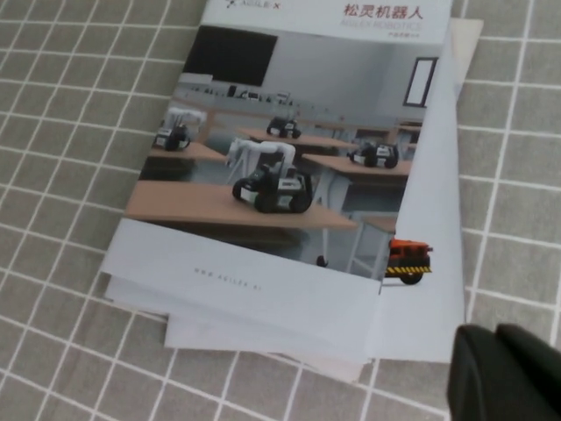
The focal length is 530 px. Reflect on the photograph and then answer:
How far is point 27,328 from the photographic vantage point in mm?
465

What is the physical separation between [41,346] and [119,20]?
0.342 metres

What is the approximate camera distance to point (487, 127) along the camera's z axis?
383mm

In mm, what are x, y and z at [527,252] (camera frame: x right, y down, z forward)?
(162, 19, 349)

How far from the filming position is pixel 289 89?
1.419 ft

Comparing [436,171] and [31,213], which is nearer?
[436,171]

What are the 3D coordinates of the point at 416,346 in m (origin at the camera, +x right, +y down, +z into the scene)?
(0.088, 0.079, 0.339)

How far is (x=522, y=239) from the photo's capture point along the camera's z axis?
0.352 meters

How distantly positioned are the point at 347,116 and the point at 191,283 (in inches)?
6.88

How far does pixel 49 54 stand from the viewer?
0.591 meters

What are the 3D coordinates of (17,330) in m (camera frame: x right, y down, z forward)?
(-0.228, 0.094, 0.468)

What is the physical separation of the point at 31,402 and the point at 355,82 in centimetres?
36.7

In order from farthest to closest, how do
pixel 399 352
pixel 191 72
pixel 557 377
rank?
pixel 191 72
pixel 399 352
pixel 557 377

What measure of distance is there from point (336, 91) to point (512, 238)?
0.559 feet

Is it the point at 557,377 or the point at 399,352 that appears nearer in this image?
the point at 557,377

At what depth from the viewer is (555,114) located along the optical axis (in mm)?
371

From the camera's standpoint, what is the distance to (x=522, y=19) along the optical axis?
40.0cm

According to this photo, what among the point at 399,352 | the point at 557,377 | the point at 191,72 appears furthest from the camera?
the point at 191,72

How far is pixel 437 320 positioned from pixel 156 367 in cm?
21.3

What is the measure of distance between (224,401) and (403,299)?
5.76 inches

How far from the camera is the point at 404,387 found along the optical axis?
1.137ft

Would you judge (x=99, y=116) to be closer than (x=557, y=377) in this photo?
No

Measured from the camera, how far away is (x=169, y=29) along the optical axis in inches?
21.45
